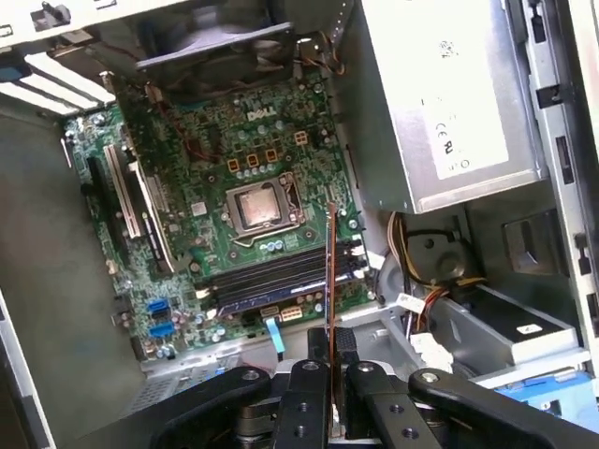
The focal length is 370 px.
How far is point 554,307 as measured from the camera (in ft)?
0.792

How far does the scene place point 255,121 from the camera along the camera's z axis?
13.65 inches

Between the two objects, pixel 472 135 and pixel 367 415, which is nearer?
pixel 367 415

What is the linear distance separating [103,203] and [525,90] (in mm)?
344

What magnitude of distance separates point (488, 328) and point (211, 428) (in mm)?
220

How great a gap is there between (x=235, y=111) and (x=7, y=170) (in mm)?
182

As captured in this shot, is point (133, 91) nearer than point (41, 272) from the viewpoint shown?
No

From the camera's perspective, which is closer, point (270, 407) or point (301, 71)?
point (270, 407)

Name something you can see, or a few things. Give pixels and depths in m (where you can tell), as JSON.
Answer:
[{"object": "processor socket", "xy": [257, 209], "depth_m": 0.349}, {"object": "memory stick", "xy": [329, 271]}]

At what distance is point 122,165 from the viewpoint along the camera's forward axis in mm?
336

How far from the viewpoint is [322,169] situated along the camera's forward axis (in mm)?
353

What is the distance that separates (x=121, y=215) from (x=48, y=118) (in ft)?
0.347

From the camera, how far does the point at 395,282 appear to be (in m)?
0.377

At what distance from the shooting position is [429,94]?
208 millimetres

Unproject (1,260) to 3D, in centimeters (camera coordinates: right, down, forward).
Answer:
(-19.4, 2.1, 23.8)

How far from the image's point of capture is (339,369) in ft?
0.424

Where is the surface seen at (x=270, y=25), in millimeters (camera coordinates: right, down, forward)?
(-17, -115, 208)

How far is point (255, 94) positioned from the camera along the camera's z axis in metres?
0.345
